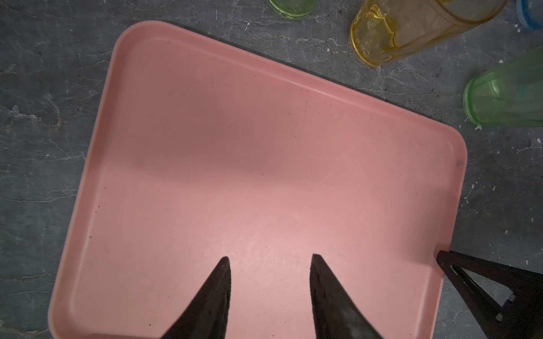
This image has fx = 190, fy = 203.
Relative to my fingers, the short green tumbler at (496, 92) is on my right.
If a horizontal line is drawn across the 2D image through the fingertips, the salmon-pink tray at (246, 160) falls above it.
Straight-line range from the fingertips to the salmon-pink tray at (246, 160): 11.3cm.
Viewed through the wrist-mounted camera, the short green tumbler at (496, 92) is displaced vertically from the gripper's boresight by 5.7cm up.
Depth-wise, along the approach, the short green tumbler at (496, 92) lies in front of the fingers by 15.2cm.
